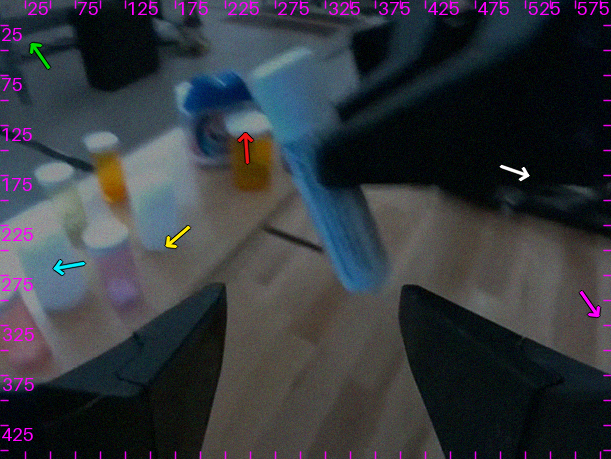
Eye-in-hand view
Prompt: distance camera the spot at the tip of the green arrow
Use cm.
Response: Somewhere near 300.6 cm.

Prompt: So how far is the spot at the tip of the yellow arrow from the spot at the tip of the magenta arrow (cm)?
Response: roughly 48.7 cm

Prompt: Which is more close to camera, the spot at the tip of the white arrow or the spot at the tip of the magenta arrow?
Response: It's the spot at the tip of the white arrow.

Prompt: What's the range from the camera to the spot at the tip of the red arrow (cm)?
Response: Approximately 36.9 cm.

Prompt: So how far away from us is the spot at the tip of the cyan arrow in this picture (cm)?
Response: Approximately 25.8 cm.

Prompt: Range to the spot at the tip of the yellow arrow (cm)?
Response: The depth is 33.5 cm.

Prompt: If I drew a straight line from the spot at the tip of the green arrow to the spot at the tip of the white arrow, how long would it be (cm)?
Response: That's roughly 386.0 cm.

